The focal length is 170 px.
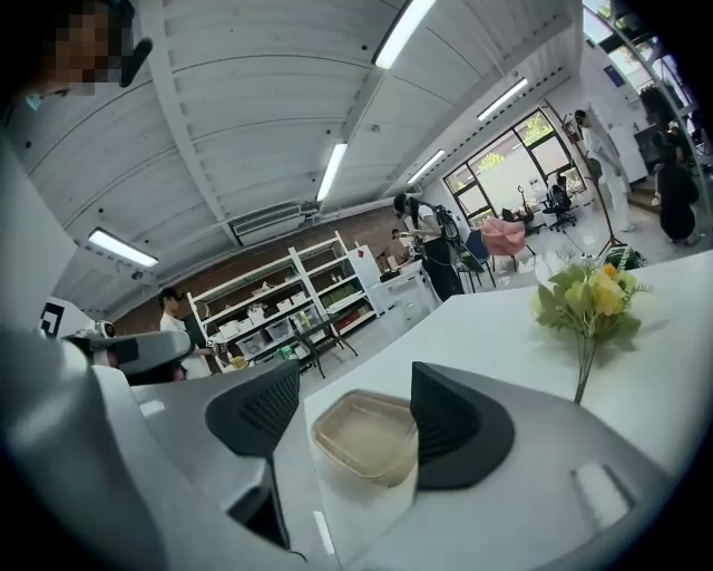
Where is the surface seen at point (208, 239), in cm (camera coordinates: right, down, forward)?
(-270.3, -80.7, 251.4)

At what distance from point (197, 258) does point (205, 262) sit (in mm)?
244

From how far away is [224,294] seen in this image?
2.82 meters

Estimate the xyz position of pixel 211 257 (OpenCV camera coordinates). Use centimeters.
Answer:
(-308.6, -55.2, 297.7)

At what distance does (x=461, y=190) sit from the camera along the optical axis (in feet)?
12.56

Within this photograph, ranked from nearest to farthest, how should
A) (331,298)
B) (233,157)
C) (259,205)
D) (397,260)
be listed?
1. (233,157)
2. (259,205)
3. (331,298)
4. (397,260)

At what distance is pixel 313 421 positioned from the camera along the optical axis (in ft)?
1.01

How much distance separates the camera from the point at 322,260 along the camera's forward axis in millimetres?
3756

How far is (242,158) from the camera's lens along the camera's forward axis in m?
1.54

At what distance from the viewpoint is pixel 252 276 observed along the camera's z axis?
2754 mm

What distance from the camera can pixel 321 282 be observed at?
351.0cm

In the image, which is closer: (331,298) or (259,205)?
(259,205)

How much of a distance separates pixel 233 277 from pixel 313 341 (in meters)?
2.12

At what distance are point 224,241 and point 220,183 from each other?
5.176 ft

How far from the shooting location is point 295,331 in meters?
2.58

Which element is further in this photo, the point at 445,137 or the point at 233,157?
the point at 445,137

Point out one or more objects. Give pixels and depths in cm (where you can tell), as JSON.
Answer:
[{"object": "white table", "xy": [501, 330], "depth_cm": 27.6}, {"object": "container", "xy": [364, 436]}]

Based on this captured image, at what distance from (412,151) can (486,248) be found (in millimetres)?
2626
